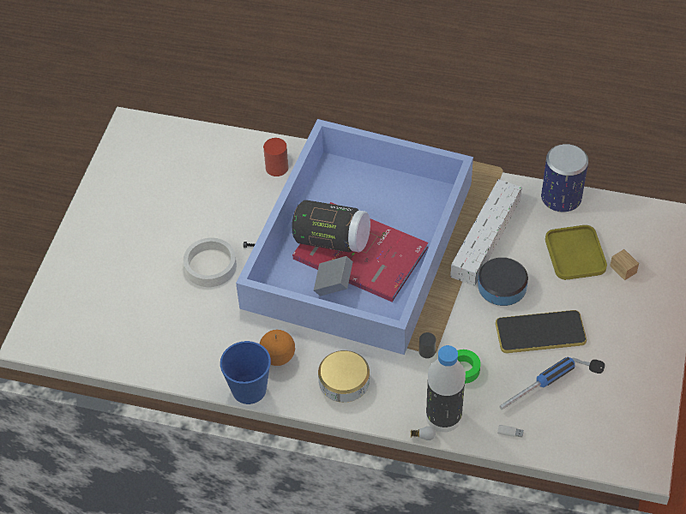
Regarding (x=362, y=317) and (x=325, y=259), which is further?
(x=325, y=259)

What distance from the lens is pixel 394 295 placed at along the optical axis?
2.41m

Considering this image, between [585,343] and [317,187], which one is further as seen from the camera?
[317,187]

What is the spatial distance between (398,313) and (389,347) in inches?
3.00

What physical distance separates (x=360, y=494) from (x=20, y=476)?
604 millimetres

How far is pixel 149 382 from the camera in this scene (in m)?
2.32

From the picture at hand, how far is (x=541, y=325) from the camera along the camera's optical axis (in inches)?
92.87

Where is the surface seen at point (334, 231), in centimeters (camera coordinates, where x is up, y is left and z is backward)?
(4.4, 1.4, -240.5)

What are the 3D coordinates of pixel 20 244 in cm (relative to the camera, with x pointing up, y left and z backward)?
(3.2, 84.4, -362.8)

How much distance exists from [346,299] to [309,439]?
91.5 centimetres

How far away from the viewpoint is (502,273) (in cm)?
239.5

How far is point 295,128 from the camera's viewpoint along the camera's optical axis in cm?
385.7

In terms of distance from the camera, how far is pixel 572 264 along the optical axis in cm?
244.4

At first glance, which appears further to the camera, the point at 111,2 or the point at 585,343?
the point at 111,2

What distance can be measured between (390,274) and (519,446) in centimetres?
39.1

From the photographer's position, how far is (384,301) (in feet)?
7.89

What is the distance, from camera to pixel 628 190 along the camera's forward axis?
3.69 m

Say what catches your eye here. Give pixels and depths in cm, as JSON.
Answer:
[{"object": "box", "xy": [333, 276], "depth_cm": 237.8}, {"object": "cup", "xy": [246, 371], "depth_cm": 231.0}]
